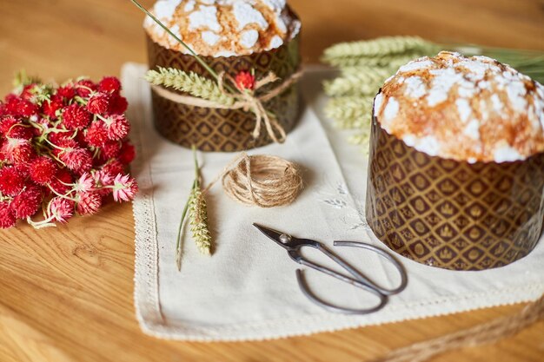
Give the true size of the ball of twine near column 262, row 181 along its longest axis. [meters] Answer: 0.072 m
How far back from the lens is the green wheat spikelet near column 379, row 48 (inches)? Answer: 35.7 in
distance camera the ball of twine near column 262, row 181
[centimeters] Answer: 78.3 cm
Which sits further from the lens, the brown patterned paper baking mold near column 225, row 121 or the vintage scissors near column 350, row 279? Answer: The brown patterned paper baking mold
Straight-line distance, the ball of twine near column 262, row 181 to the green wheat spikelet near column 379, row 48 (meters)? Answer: 0.202 m
